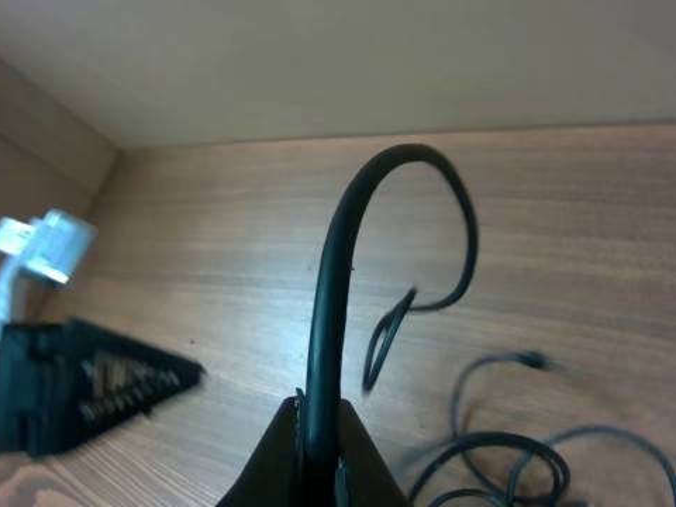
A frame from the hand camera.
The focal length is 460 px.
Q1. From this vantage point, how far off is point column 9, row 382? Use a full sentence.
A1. The distance from the camera to point column 9, row 382 is 21.0 cm.

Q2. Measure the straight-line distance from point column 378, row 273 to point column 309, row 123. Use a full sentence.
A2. The Euclidean distance from point column 378, row 273 to point column 309, row 123 measures 25.9 cm.

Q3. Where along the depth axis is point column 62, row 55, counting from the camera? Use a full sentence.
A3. From the viewpoint of this photo, point column 62, row 55 is 67.4 cm away.

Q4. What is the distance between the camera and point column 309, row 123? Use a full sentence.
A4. From the viewpoint of this photo, point column 309, row 123 is 67.1 cm away.

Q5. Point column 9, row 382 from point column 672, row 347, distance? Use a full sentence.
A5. A straight line from point column 9, row 382 to point column 672, row 347 would be 49.3 cm long.

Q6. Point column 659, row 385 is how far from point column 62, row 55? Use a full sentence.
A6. The distance separating point column 62, row 55 and point column 659, row 385 is roughly 85.7 cm.

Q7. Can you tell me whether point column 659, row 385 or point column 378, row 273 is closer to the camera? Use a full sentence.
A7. Weighing point column 659, row 385 against point column 378, row 273 for camera distance, the nearer is point column 659, row 385.

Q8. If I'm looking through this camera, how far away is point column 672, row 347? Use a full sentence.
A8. Measured from the camera, point column 672, row 347 is 40.9 cm away.

